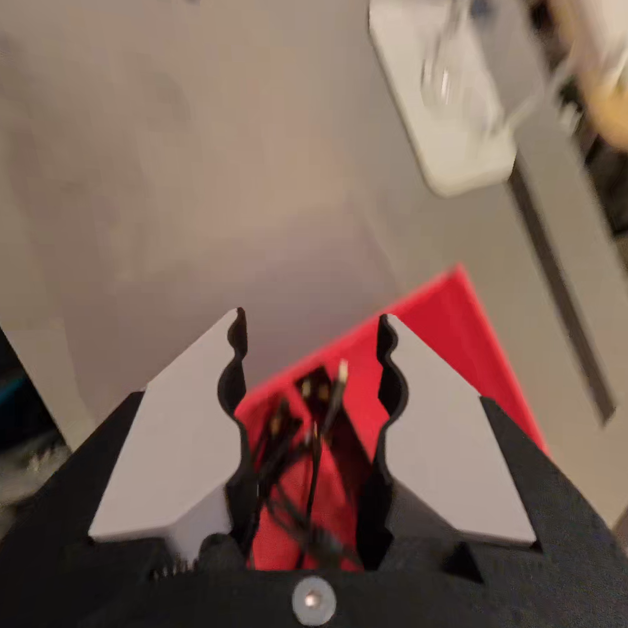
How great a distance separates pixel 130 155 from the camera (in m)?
0.316

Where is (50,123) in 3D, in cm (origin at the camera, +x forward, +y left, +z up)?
(29.6, 20.2, 14.3)

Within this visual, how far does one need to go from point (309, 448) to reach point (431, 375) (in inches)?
9.93

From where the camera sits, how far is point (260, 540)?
28.9cm

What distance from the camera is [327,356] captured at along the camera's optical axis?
9.49 inches

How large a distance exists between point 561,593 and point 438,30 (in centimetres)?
60.9

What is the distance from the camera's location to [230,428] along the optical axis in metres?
0.079

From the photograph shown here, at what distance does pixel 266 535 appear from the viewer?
0.958 feet

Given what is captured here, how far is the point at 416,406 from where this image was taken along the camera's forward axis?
8.7 centimetres

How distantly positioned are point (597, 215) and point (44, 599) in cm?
75.2

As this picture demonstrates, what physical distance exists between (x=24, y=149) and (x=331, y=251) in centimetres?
25.9

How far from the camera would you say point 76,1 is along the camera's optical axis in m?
0.323

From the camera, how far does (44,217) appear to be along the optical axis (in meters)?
0.280

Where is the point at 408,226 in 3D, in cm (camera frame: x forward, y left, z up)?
(42.9, -10.9, 9.6)

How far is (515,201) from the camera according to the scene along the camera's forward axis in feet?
1.692

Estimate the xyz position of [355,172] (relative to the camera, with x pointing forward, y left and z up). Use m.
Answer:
(0.412, -0.045, 0.149)
